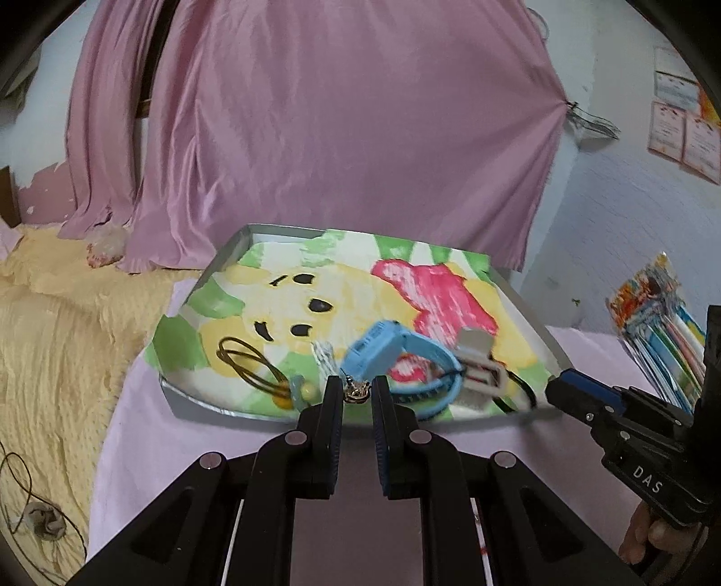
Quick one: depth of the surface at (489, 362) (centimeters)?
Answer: 20.2 centimeters.
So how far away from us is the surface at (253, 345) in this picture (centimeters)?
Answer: 20.5 centimeters.
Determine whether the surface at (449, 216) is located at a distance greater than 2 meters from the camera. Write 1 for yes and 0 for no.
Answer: 0
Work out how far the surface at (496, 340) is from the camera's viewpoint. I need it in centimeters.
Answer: 28.5 centimeters.
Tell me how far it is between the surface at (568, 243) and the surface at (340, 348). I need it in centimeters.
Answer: 139.3 centimeters.
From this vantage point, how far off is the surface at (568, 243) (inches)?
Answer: 41.0 inches.
